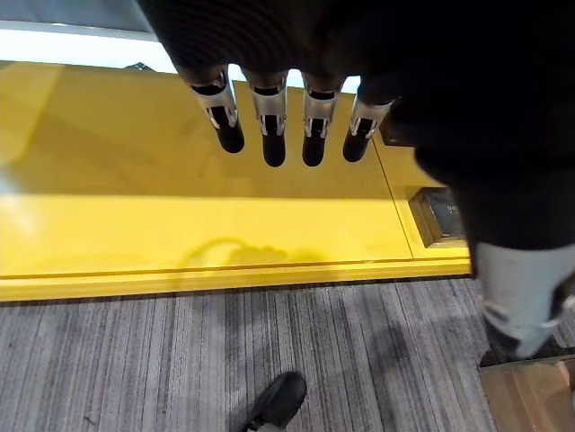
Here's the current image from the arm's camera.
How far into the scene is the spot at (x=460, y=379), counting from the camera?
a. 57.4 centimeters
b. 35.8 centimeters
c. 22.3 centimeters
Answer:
a. 57.4 centimeters
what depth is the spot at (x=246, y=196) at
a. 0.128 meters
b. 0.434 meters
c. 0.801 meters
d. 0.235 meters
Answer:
b. 0.434 meters
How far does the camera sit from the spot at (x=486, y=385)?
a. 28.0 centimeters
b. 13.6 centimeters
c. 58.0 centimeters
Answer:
c. 58.0 centimeters
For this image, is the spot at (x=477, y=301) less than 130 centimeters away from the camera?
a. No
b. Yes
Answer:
b. Yes
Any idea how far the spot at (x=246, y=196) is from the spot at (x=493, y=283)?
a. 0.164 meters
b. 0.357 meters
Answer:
b. 0.357 meters
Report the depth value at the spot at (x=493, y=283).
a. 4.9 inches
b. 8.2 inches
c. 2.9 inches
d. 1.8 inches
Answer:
a. 4.9 inches
